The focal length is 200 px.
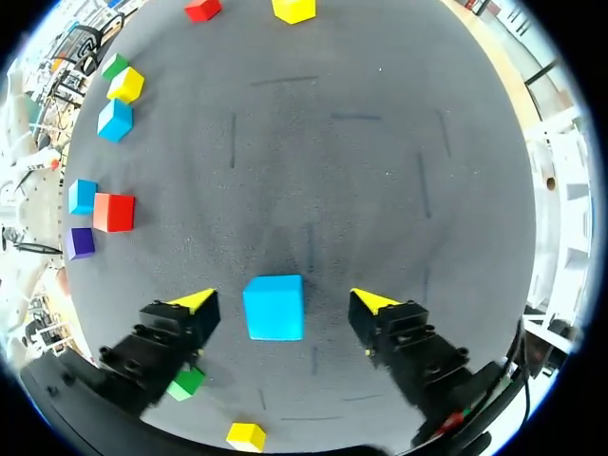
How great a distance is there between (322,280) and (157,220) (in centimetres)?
13.1

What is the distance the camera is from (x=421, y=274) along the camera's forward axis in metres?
0.115

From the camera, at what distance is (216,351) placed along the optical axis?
0.130m

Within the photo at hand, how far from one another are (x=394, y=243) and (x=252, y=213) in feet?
0.308

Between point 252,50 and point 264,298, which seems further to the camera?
point 252,50

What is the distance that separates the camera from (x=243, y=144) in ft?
0.413

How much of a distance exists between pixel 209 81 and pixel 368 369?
0.269 m

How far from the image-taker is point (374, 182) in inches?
4.66

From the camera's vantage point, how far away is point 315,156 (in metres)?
0.122

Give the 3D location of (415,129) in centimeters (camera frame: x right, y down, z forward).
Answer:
(9.0, -6.7, 11.4)

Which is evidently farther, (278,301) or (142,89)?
(142,89)

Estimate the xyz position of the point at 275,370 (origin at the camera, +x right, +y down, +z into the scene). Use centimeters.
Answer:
(-1.3, 11.6, 12.5)

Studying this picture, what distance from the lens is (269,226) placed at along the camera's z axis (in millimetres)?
125

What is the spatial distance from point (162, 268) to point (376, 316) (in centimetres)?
15.0

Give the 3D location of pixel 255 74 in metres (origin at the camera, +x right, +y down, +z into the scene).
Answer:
(-0.029, -0.115, 0.125)

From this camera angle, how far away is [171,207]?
0.131 meters

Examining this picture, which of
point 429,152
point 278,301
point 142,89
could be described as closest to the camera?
point 278,301

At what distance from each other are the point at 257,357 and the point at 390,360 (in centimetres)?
11.0

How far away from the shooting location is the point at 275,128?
12.4 centimetres

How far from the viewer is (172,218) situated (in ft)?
0.431

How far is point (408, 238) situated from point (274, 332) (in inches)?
3.97

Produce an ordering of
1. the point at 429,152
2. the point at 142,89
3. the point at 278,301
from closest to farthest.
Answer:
the point at 278,301
the point at 429,152
the point at 142,89

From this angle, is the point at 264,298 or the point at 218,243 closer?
the point at 264,298
